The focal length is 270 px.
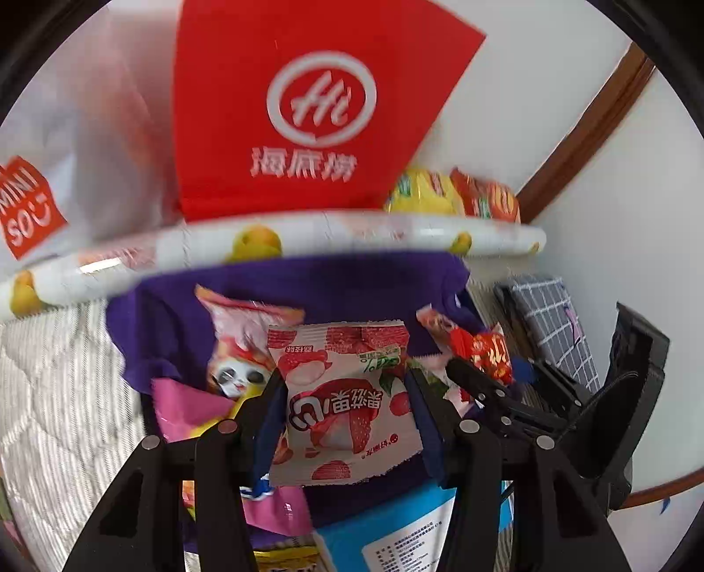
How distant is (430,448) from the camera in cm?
7.7

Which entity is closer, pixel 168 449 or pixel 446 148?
pixel 168 449

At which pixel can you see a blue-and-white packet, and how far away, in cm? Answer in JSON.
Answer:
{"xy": [396, 528], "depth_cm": 12.7}

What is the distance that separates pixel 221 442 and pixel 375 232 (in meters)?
0.229

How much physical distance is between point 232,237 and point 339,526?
221mm

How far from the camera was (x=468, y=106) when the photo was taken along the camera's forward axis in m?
0.301

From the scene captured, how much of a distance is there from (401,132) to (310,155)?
0.087 m

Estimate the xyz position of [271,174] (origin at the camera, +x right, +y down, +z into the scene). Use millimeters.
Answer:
(-68, -118, 216)

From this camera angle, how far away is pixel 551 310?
0.363 m

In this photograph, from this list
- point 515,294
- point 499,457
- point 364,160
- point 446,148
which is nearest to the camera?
point 499,457

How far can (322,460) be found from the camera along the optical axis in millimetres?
105

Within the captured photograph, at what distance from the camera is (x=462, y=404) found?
8.94 inches

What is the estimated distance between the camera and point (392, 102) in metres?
0.175

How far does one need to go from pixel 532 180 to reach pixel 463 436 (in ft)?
2.267

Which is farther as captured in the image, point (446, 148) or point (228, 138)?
point (446, 148)

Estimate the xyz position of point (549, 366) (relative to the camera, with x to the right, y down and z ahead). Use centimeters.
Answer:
(18.7, 5.6, 19.3)

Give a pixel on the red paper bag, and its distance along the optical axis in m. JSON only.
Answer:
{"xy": [308, 110], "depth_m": 0.167}

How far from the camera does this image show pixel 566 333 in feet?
1.187

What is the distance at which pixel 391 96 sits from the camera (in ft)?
0.556
